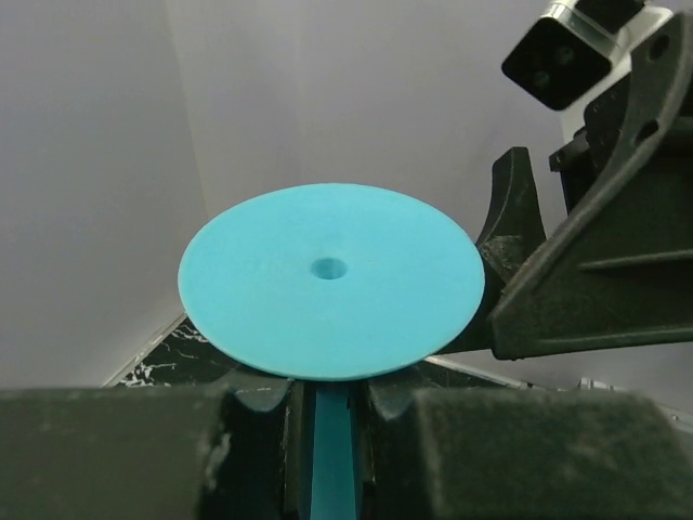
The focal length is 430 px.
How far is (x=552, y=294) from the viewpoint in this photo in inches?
4.69

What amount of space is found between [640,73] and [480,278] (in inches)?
4.16

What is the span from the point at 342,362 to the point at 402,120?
21.07 inches

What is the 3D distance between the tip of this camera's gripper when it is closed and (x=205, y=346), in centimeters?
69.0

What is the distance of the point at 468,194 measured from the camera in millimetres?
589

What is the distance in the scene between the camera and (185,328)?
81.9cm

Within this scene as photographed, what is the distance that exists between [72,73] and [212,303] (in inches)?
24.64

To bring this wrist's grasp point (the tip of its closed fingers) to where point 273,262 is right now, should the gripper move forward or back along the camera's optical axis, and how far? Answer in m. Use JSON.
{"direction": "back", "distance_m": 0.043}

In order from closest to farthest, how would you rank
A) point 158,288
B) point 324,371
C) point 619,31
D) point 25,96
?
point 324,371 < point 619,31 < point 25,96 < point 158,288

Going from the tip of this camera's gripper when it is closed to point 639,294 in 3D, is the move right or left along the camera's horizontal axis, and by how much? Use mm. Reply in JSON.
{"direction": "right", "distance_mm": 89}

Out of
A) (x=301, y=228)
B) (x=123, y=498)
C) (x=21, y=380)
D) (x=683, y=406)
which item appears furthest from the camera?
(x=683, y=406)

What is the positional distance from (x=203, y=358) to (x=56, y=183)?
0.363 metres

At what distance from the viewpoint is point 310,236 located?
115mm

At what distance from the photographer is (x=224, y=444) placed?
0.130ft

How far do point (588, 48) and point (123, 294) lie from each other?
74.5cm

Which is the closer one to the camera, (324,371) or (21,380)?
(324,371)

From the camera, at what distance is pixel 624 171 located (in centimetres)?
12.5

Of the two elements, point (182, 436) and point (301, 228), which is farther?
point (301, 228)

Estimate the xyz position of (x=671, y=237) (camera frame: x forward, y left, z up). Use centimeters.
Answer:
(12.5, -10.0, 0.8)

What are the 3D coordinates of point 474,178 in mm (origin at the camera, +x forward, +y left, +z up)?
(572, -184, 114)

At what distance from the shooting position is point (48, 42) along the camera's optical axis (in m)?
0.523

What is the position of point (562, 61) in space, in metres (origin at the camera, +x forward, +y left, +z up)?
(0.201, -0.107, 0.097)

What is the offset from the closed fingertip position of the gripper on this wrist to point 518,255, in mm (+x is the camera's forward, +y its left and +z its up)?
(50, -86, 23)

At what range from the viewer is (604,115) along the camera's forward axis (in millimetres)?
175

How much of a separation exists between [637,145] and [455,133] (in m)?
0.443

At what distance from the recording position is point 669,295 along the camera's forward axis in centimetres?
12.3

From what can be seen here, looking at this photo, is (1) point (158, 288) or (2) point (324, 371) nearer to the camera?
(2) point (324, 371)
